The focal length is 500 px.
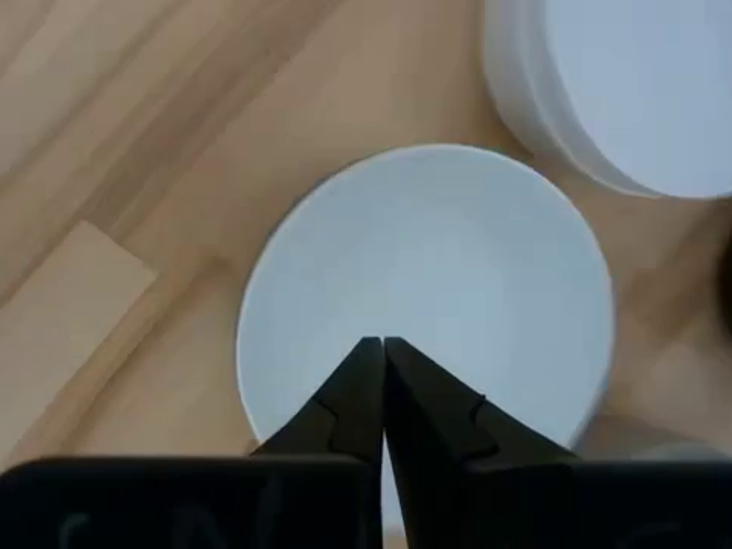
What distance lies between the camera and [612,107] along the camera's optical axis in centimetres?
19.9

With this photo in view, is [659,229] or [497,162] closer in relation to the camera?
[497,162]

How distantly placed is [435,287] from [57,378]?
18.2cm

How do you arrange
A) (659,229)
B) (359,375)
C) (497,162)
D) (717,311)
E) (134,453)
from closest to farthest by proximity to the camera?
(359,375), (497,162), (134,453), (659,229), (717,311)

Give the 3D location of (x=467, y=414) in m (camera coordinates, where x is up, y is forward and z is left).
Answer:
(-0.020, 0.070, -0.014)

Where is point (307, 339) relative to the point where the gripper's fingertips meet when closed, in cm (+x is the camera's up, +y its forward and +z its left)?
(-0.6, 8.8, 2.8)

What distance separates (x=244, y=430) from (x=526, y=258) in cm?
16.7

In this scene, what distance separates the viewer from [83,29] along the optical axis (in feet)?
0.65

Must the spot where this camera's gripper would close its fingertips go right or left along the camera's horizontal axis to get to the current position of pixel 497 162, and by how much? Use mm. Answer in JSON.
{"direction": "right", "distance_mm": 46}

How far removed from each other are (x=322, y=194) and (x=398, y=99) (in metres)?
0.10

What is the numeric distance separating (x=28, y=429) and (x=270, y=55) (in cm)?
21.0

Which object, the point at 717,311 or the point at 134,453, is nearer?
the point at 134,453

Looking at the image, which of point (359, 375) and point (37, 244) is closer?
point (359, 375)

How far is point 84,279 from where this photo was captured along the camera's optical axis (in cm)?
21.9

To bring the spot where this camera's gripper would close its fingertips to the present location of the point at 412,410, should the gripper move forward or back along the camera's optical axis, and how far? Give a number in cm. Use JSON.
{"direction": "back", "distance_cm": 3.3}

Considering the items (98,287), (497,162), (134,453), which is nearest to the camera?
(497,162)

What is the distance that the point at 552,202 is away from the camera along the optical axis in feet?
0.67

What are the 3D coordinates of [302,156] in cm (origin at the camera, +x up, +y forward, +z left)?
(5.7, 23.8, 3.1)

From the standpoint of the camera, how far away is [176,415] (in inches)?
9.66

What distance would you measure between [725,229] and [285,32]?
303 millimetres

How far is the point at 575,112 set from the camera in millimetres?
195

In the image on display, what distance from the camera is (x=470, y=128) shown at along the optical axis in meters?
0.26

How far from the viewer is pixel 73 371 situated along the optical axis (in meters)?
0.23

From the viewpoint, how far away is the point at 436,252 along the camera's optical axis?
0.21 metres

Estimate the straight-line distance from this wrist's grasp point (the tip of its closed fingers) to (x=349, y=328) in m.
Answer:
0.10

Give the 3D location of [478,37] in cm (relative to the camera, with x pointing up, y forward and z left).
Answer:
(12.0, 25.4, -5.7)

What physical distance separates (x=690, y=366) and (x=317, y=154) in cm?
29.7
